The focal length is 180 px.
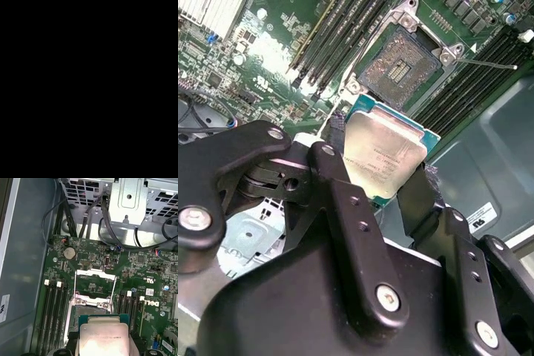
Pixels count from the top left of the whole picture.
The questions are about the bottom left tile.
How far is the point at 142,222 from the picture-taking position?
0.323m

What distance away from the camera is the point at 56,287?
0.978 feet

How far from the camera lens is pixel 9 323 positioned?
21.3cm

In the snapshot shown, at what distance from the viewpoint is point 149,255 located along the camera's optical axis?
30.4 centimetres

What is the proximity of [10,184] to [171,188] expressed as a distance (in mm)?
197

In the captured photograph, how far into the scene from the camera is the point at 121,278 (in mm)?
302

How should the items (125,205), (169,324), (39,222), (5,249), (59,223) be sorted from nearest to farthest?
(5,249), (125,205), (39,222), (169,324), (59,223)

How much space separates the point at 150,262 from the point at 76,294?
5.40 inches

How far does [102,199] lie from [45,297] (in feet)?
0.590

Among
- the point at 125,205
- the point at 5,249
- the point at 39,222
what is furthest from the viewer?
the point at 39,222

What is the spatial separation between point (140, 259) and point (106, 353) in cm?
19.2

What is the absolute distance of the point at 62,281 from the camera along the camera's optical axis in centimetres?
30.5

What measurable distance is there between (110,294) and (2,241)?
7.59 inches

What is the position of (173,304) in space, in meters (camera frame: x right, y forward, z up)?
(0.141, 0.290, -0.063)

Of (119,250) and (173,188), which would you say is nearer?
(173,188)

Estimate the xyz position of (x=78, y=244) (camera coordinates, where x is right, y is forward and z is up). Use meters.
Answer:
(-0.018, 0.310, 0.039)

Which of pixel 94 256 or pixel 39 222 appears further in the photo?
pixel 94 256

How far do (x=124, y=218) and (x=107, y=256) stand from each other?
9.1 cm

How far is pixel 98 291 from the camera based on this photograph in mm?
301

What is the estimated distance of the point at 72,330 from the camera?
0.295 metres

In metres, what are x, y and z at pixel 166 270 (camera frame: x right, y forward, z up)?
(0.133, 0.300, -0.005)

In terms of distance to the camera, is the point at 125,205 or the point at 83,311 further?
the point at 83,311

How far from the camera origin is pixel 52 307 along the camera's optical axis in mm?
300
